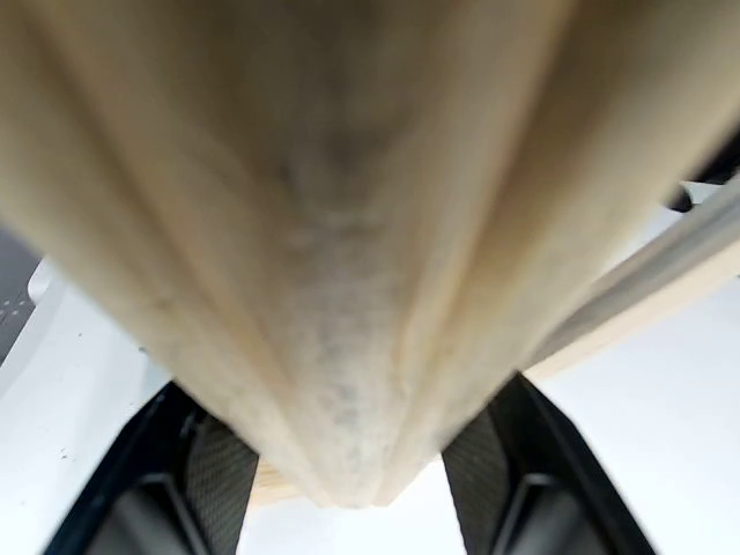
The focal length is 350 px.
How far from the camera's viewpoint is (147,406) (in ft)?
0.209

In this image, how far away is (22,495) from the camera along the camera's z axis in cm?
20.6

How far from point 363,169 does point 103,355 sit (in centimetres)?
31.4

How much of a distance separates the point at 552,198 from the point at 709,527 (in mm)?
360

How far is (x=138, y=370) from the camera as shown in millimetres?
278

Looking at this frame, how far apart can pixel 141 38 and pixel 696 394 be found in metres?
0.501

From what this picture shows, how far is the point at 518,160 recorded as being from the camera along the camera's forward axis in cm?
5.9

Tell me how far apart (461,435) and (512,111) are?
5.7cm

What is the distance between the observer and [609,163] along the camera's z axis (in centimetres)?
6.1

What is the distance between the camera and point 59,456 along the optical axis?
0.227 m

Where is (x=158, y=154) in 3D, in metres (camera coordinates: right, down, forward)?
(-0.035, -0.025, 0.061)

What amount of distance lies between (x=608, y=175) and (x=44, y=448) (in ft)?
1.069

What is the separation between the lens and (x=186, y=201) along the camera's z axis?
63 millimetres

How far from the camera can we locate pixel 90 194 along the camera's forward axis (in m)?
0.066

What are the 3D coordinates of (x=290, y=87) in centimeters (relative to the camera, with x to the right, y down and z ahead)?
(-1.1, -3.2, 5.4)

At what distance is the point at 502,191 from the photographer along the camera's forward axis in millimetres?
61

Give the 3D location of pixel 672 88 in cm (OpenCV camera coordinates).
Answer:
(5.1, -3.5, 5.7)

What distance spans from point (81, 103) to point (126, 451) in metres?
0.061
